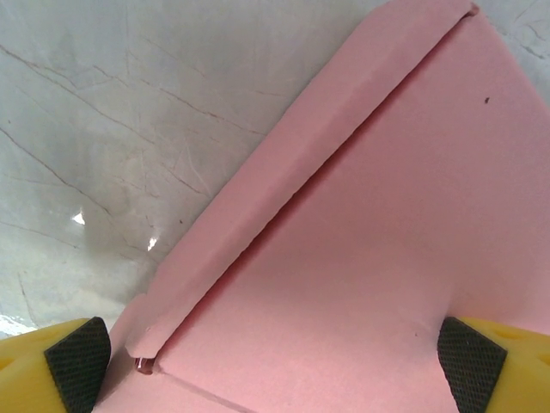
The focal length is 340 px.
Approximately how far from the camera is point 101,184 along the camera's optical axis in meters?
0.103

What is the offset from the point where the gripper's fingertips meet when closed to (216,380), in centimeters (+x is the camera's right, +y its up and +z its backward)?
(-1.5, -1.2, 0.2)

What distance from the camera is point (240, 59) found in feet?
0.309

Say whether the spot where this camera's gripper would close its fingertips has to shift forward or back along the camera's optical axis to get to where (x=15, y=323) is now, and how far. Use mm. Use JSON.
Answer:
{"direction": "forward", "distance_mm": 24}

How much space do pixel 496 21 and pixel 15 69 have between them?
5.36 inches

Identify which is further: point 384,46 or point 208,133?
point 208,133

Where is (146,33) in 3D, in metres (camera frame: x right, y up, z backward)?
(-0.033, 0.046, -0.088)

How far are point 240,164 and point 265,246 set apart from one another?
0.035 m

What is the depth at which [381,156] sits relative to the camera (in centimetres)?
7.9

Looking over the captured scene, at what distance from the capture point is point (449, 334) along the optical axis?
88 mm

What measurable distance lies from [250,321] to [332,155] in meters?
0.047

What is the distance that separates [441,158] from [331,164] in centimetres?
2.8

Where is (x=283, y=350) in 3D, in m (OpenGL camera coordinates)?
(0.004, -0.039, -0.093)

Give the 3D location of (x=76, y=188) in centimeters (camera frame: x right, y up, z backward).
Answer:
(-5.9, 0.6, -10.2)

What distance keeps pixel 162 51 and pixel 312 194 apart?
0.057 metres

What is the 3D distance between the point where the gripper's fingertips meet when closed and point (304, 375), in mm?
18

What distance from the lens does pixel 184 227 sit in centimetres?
11.2

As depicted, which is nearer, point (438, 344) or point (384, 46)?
point (384, 46)

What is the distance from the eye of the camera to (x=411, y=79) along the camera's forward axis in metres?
0.073

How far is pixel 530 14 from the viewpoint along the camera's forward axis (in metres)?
0.100

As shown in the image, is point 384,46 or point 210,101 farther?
point 210,101

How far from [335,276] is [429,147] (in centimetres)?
3.9

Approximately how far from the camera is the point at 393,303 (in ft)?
0.313

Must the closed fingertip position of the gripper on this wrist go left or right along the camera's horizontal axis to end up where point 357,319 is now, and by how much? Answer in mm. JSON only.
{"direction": "right", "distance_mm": 24}

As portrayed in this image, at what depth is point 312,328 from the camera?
0.092 metres
